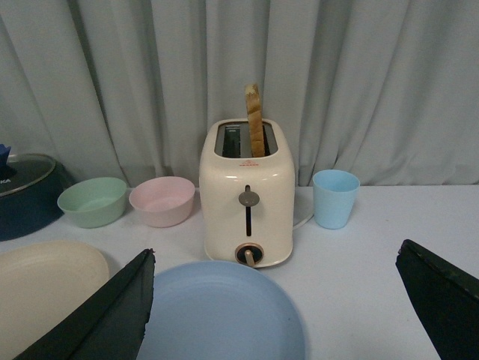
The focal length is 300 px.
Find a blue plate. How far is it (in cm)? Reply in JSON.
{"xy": [217, 309], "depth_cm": 37.1}
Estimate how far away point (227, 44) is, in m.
0.459
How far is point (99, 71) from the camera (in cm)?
49.2
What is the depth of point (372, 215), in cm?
54.1
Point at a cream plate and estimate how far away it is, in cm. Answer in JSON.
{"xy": [49, 277], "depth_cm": 42.1}
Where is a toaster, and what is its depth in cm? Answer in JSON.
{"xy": [247, 191], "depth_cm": 35.2}
